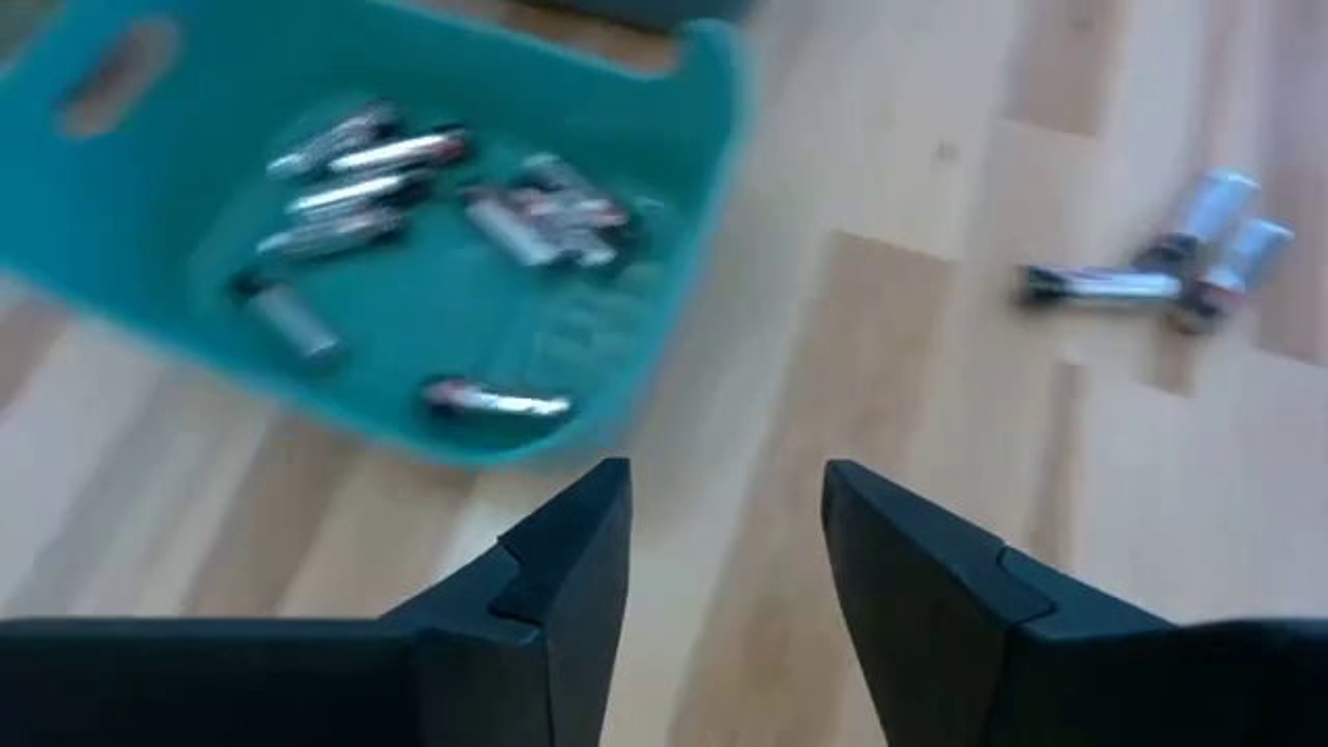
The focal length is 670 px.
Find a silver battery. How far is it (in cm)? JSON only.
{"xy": [376, 121], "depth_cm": 27.5}
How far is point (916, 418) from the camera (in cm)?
23.2
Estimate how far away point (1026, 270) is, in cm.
24.6
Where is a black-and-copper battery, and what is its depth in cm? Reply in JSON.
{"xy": [1210, 301], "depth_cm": 23.0}
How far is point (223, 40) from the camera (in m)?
0.24
